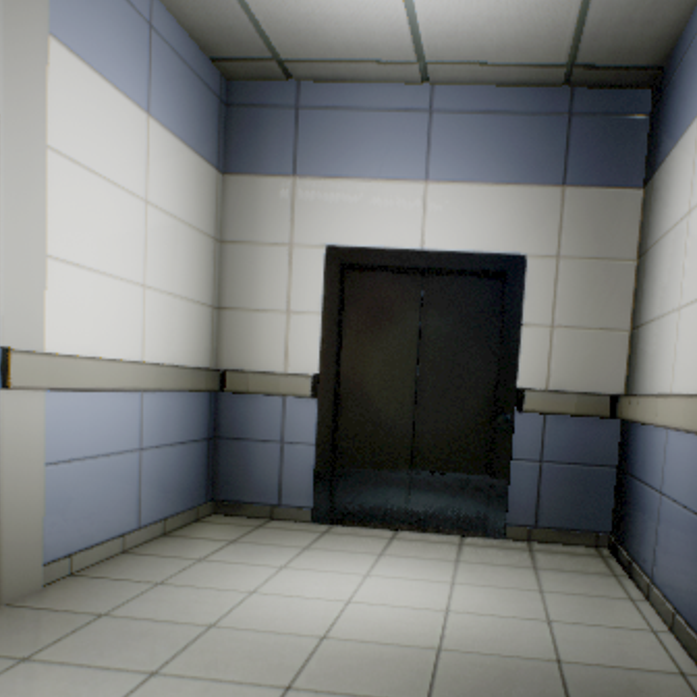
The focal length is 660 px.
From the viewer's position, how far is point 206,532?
15.3 ft

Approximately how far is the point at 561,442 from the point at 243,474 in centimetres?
247

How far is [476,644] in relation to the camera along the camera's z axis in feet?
8.78

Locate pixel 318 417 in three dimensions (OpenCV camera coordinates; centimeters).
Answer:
(-21, 56, 512)

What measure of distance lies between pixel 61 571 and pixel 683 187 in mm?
3888

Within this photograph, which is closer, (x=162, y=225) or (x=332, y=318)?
(x=162, y=225)

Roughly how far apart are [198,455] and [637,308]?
3.35 metres

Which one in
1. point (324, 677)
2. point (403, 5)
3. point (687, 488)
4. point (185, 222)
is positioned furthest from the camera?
point (185, 222)

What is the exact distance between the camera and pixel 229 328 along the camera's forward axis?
536 cm

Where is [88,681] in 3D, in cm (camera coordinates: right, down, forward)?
(-90, 117, 228)

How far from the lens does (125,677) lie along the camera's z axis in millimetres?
2313

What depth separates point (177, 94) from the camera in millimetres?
4731

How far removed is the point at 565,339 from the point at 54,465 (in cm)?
340

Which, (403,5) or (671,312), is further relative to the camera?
(403,5)

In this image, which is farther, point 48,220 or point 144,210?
point 144,210

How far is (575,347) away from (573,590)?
1.91 metres

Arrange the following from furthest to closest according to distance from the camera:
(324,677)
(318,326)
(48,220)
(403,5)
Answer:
(318,326) → (403,5) → (48,220) → (324,677)

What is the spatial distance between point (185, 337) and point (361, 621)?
2599 mm

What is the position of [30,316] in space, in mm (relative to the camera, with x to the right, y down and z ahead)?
(-1425, -110, 3273)

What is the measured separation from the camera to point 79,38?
147 inches

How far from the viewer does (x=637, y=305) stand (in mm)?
4518

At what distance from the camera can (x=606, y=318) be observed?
4.75 m

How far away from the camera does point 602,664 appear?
2474 millimetres
